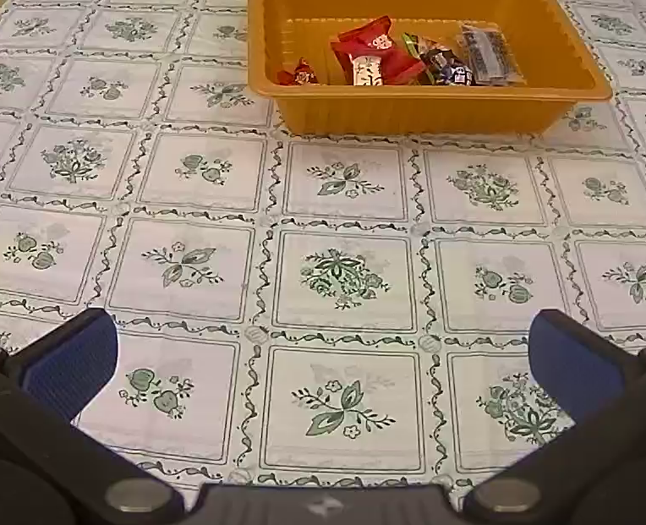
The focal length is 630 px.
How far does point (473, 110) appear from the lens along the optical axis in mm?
451

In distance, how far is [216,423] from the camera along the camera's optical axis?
0.328m

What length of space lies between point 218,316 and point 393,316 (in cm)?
10.4

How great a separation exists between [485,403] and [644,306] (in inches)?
5.49

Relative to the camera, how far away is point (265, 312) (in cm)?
37.4

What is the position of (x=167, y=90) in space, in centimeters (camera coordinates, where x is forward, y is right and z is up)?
(49.7, -12.9, 14.0)

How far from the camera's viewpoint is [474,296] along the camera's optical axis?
0.390 meters

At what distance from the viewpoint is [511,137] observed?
0.487m

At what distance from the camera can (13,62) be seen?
0.504m

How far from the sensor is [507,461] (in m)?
0.322

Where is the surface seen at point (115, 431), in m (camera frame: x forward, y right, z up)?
(0.319, -0.110, -0.094)

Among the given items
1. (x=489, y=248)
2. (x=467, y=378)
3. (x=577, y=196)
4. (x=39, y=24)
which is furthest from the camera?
(x=39, y=24)

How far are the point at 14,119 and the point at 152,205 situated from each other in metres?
0.159

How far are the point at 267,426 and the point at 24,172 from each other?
261 millimetres

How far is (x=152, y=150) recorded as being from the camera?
453mm

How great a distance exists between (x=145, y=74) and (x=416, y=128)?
0.233 meters

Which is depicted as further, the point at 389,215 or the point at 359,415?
the point at 389,215

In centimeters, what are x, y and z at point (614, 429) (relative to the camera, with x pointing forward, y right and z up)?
(7.6, 3.8, -2.3)

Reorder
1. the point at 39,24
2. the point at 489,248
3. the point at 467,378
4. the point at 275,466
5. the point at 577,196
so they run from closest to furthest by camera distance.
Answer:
the point at 275,466
the point at 467,378
the point at 489,248
the point at 577,196
the point at 39,24

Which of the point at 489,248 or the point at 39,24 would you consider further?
the point at 39,24

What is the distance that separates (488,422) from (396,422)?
0.052 m

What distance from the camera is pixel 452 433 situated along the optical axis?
332mm
